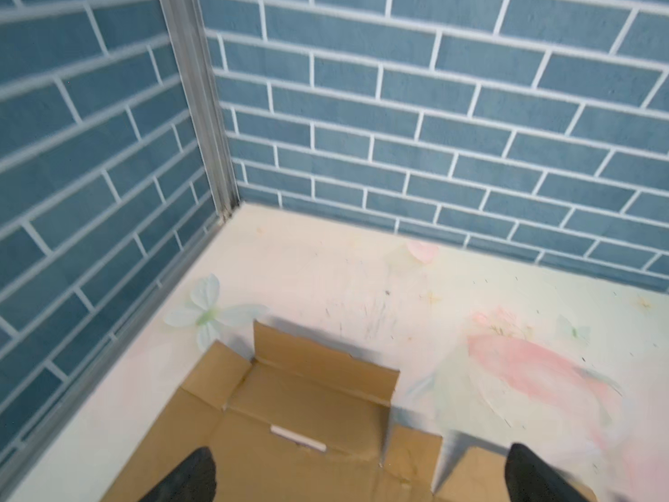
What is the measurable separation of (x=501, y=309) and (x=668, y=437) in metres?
0.206

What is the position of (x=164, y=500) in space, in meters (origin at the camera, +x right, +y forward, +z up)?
(-0.040, 0.070, -0.055)

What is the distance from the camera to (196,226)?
1.791ft

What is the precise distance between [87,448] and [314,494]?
0.686ft

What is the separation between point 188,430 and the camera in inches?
10.92

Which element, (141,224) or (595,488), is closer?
(595,488)

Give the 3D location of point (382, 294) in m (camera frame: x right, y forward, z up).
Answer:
(0.069, 0.416, -0.059)

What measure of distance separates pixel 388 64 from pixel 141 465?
476mm

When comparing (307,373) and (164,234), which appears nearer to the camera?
(307,373)

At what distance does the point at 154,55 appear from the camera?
41.3 centimetres

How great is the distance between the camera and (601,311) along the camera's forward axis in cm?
40.8

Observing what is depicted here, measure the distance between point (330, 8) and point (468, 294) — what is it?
382mm

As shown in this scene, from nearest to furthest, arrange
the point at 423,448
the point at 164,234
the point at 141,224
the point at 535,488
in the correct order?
the point at 535,488, the point at 423,448, the point at 141,224, the point at 164,234

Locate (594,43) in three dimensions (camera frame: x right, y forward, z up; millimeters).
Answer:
(284, 334, 209)

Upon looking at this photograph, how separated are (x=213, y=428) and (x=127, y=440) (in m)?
0.075

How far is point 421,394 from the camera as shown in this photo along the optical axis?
31.6 centimetres

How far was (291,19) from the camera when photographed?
41.2 cm

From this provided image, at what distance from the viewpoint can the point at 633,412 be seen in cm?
30.4

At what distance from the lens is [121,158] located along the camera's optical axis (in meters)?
0.388

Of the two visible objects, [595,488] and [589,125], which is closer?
[595,488]

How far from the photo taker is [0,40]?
27.4 cm

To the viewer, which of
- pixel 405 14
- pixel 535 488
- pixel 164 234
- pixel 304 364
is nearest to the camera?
pixel 535 488

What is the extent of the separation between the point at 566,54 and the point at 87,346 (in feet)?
2.091
